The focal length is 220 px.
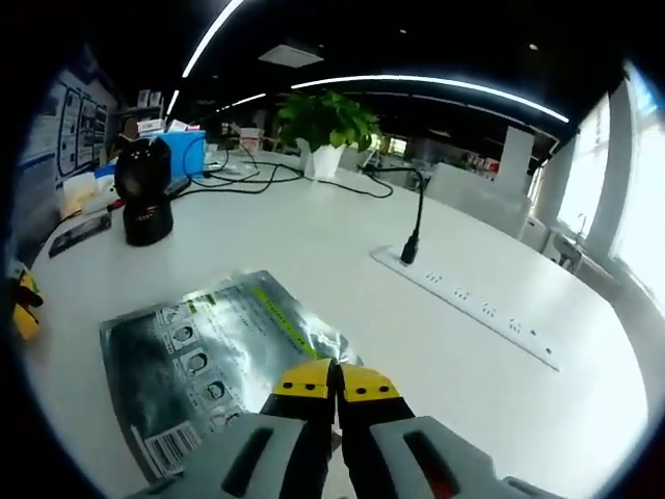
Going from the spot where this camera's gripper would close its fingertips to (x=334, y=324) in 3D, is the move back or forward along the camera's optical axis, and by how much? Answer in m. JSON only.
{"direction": "forward", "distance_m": 0.043}

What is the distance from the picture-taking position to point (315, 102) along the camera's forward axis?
1.803ft

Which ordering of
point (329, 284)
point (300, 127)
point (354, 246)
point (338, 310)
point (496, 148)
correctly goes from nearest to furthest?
point (338, 310) < point (329, 284) < point (354, 246) < point (300, 127) < point (496, 148)

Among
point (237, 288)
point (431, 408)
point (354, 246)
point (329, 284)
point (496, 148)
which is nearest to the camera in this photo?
point (431, 408)

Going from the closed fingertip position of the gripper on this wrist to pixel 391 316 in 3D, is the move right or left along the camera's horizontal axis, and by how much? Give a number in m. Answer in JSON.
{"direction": "right", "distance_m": 0.030}

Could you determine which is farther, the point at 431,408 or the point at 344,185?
the point at 344,185

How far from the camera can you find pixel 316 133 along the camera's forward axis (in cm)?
59.4

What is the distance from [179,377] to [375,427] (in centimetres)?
10.7

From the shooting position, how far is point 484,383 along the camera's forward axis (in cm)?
12.9

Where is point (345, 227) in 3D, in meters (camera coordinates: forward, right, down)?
(0.350, 0.001, -0.047)

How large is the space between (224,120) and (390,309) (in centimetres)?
647.4

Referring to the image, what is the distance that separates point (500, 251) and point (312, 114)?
2.089 ft

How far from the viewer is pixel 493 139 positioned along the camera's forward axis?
11.711ft

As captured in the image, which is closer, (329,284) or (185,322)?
(185,322)

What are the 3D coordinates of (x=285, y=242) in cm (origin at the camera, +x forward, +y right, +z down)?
(27.3, -7.6, -1.8)

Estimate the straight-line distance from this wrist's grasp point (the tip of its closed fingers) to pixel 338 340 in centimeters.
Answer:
1.6

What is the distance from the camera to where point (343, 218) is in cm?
38.2

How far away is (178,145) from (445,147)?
16.767 feet

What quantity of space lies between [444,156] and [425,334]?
518.0 centimetres

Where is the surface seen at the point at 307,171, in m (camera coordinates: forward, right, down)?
(0.697, -0.127, -0.289)

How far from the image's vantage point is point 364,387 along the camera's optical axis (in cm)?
8.1

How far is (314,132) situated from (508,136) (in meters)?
4.985

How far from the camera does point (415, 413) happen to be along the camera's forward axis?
0.109 meters

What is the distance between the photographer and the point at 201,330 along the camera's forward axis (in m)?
0.113

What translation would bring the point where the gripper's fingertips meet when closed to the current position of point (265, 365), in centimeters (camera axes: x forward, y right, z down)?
(-2.1, -5.6, 0.5)

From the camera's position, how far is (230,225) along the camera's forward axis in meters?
0.289

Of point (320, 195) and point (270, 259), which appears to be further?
point (320, 195)
